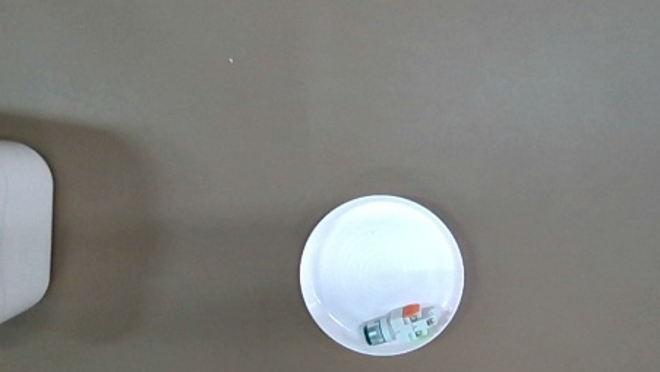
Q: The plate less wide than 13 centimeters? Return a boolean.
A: False
